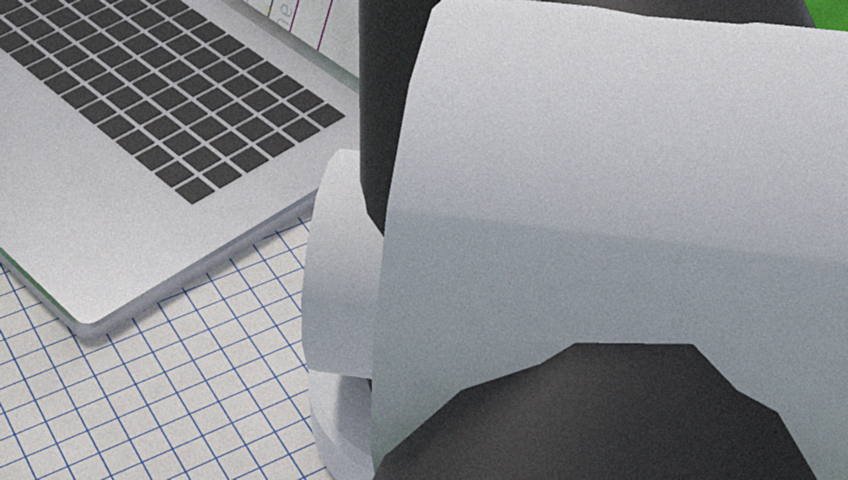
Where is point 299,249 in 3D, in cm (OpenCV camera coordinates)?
(-6.7, 0.5, 76.8)

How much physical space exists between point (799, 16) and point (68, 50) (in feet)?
2.202

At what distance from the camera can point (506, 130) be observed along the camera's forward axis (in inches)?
9.06

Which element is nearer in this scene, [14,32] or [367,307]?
[367,307]

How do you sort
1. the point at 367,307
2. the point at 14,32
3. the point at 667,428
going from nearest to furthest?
the point at 667,428
the point at 367,307
the point at 14,32

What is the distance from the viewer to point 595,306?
224 millimetres

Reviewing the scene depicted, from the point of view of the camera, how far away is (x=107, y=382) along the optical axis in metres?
0.701

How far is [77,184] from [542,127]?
59.8 centimetres

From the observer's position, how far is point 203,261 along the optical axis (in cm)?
74.7

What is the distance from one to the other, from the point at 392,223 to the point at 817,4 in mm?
2201

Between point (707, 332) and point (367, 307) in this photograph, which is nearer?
point (707, 332)

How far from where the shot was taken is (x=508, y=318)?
226 millimetres

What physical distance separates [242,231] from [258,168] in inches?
2.02

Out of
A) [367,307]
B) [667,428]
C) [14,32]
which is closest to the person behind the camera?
[667,428]

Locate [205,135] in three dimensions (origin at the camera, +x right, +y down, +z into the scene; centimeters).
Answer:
(-12.6, -6.0, 81.7)

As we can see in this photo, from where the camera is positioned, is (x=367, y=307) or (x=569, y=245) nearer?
(x=569, y=245)

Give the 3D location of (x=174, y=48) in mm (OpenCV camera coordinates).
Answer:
(-154, -118, 878)

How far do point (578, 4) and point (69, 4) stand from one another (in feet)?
2.302

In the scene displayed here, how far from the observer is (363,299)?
57.4 centimetres

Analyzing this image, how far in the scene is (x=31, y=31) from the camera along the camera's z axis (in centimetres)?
89.1

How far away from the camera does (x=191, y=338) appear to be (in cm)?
72.2

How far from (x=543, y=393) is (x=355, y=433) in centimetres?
42.0

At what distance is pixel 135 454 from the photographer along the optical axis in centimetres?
66.9
